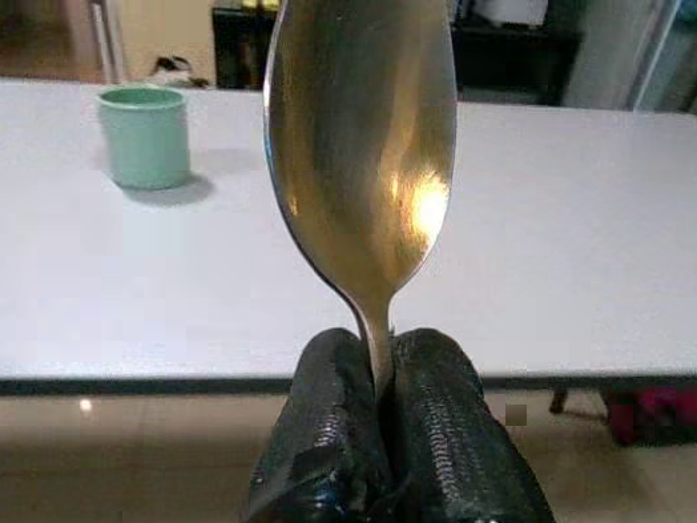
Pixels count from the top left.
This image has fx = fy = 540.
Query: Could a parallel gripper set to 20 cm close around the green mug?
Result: yes
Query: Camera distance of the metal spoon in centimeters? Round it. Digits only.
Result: 10
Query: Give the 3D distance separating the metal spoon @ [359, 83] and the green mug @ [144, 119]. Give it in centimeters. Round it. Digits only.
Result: 43
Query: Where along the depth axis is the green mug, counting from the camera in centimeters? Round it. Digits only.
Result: 47
